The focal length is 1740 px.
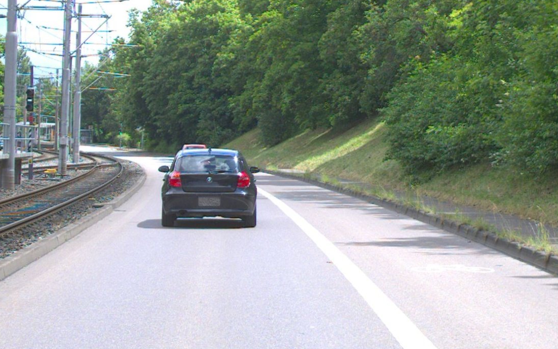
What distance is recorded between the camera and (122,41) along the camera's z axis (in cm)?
7972

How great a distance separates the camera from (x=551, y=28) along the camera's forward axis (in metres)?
36.6

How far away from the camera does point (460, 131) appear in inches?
1643

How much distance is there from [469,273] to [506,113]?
21035 mm

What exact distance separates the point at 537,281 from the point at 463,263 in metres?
2.73

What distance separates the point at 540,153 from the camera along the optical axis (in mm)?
36865

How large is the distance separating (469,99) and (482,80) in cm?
514

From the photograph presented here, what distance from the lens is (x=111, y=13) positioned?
79801 mm

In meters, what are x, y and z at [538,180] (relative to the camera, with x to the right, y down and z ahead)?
(5.47, 0.13, 36.61)

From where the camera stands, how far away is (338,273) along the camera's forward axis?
20.3m

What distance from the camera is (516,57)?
132ft

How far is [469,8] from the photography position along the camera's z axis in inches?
1731

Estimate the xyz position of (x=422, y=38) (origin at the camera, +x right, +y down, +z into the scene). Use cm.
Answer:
(439, -412, 5316)

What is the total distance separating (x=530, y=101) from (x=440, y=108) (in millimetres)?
12915

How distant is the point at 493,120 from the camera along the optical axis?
42.6m

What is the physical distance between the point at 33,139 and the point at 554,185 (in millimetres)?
24180

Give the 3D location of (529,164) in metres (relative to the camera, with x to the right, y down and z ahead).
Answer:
(5.31, -0.21, 36.83)

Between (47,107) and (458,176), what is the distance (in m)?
21.5
